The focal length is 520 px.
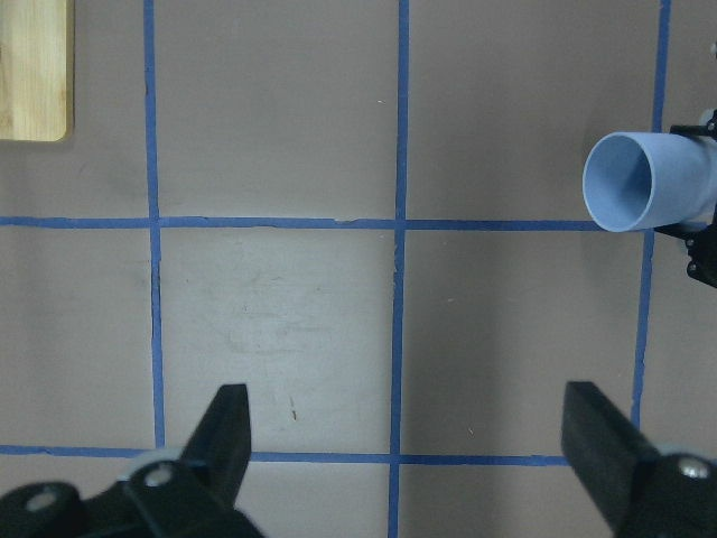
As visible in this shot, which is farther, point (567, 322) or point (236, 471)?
point (567, 322)

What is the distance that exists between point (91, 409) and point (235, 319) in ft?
0.563

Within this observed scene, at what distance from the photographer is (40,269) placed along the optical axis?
20.12 inches

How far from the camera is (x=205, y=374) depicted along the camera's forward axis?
51.5cm

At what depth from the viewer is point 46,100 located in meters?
0.489

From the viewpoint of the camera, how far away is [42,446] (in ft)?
1.706

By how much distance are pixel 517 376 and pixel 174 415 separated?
342 mm

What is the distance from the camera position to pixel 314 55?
494mm

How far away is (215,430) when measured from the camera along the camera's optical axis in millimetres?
115

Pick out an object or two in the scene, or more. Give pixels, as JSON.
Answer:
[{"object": "cup", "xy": [648, 179]}]

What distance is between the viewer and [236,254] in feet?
1.670

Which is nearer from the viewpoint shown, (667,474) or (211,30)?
(667,474)

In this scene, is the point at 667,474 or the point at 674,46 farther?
the point at 674,46

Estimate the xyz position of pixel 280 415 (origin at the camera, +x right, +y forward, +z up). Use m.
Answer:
(-0.080, 0.516, -0.143)

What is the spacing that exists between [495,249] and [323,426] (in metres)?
0.244

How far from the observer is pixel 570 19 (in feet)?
1.655

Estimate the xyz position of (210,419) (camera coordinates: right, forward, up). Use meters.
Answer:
(-0.035, 0.121, -0.035)

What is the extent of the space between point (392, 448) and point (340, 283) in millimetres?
173
